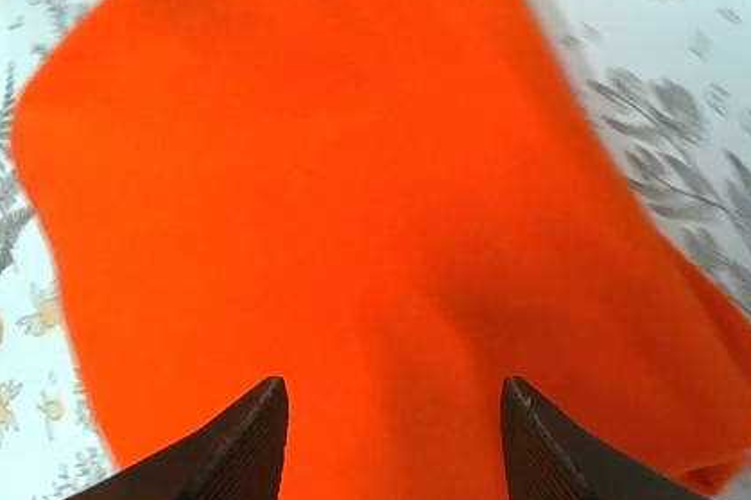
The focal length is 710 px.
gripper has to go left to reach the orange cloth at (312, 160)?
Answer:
yes
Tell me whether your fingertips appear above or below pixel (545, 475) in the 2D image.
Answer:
above
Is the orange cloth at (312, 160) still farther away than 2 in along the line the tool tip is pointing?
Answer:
yes
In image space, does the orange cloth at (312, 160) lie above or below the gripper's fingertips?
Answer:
above
